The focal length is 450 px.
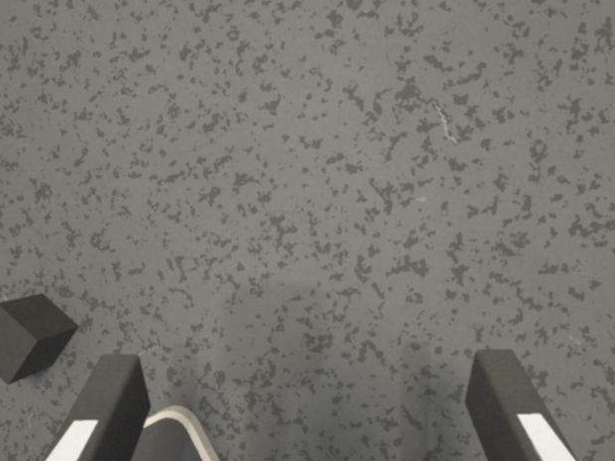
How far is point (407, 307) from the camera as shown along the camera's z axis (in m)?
0.164

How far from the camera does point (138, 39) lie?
7.21 inches

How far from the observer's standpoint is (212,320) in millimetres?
180

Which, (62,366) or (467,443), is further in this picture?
(62,366)

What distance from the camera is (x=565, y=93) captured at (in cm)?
15.2

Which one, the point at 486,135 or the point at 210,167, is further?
the point at 210,167

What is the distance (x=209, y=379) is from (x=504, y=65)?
0.530 feet

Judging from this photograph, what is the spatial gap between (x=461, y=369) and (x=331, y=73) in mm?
118

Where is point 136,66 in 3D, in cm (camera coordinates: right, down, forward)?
(-7.0, -6.7, 18.4)

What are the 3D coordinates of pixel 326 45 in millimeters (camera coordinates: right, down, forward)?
(7, -69, 168)

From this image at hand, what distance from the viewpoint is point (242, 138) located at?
0.575 feet

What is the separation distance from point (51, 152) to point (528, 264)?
19.5 cm

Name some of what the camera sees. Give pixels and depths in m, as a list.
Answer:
- cube (28,336): 0.171 m

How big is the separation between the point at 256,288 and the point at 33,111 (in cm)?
12.4

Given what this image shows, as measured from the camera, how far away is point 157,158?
0.183 metres

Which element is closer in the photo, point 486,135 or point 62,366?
point 486,135

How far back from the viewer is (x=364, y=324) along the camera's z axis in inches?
6.61

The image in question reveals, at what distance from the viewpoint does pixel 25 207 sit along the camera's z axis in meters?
0.196
